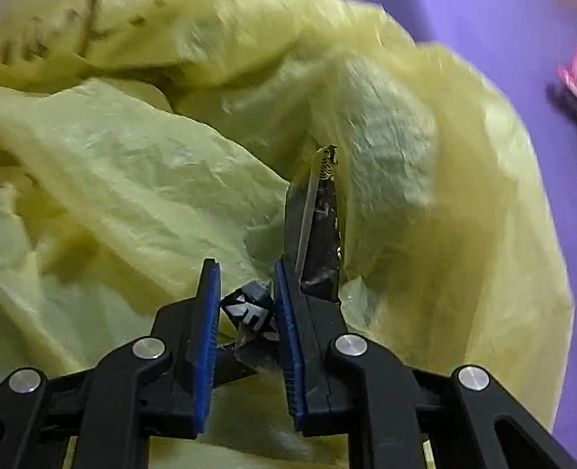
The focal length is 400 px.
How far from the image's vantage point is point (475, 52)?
228mm

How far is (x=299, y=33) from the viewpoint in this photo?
0.484 ft

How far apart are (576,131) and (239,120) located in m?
0.24

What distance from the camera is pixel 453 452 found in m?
0.06

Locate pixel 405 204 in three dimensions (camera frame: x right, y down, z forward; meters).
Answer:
(0.038, -0.009, 0.125)

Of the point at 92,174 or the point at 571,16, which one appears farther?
the point at 571,16

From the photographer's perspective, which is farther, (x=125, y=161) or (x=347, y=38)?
(x=347, y=38)

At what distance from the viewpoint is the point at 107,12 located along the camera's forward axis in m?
0.12

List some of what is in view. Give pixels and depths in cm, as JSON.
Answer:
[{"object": "purple table", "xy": [542, 72], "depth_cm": 24.5}, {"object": "yellow trash bag", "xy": [182, 150], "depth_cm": 12.2}, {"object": "black-and-silver wrapper", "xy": [248, 314], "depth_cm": 10.4}]

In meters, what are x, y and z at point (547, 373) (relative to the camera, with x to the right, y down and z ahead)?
(0.080, 0.045, 0.099)

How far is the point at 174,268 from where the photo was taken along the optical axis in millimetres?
107

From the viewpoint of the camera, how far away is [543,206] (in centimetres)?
11.0

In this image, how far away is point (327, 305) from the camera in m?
0.10

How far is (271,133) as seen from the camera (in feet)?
0.51

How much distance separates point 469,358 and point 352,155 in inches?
2.86

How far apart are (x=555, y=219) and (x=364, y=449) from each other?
0.18 metres

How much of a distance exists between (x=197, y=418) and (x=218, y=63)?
129 mm

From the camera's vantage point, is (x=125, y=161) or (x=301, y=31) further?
(x=301, y=31)
